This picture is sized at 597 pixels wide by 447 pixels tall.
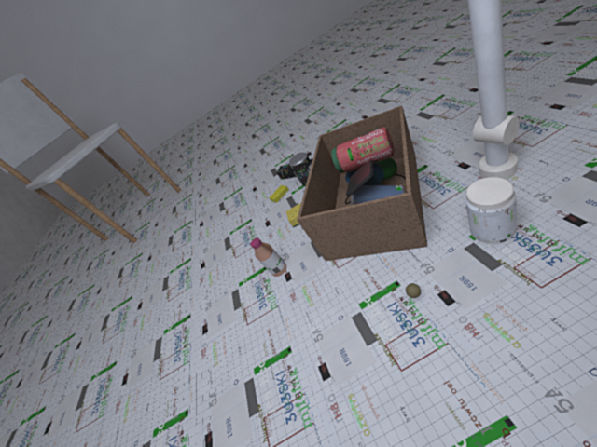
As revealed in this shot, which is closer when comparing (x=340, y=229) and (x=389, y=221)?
(x=389, y=221)

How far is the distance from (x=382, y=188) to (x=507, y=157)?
300 mm

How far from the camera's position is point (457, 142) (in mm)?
854

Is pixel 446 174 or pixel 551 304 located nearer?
pixel 551 304

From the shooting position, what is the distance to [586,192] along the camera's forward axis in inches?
22.77

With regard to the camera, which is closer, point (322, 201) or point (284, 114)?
point (322, 201)

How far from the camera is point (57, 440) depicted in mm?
808

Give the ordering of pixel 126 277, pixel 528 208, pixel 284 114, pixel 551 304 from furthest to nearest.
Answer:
pixel 284 114 → pixel 126 277 → pixel 528 208 → pixel 551 304

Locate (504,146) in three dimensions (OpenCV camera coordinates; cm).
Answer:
(46.3, -17.3, 64.7)

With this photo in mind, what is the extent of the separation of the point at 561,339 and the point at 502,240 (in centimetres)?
19.9

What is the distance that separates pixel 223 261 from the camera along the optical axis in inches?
39.85

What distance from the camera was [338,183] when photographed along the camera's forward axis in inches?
38.65

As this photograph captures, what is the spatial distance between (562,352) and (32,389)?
1538mm

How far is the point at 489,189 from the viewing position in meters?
0.55

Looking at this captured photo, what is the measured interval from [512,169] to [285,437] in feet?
2.47

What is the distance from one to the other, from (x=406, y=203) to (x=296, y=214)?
0.42m

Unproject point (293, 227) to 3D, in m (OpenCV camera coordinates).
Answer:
(-0.017, 0.014, 0.950)

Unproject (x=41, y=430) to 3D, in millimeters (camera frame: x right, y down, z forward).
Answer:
(-773, 624, 865)

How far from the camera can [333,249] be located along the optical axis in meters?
0.74

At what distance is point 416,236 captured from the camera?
64.6 centimetres

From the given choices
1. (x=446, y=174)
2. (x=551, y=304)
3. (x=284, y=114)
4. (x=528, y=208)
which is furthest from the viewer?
(x=284, y=114)

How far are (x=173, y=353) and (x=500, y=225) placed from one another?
876 millimetres

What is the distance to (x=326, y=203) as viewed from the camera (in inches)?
33.41
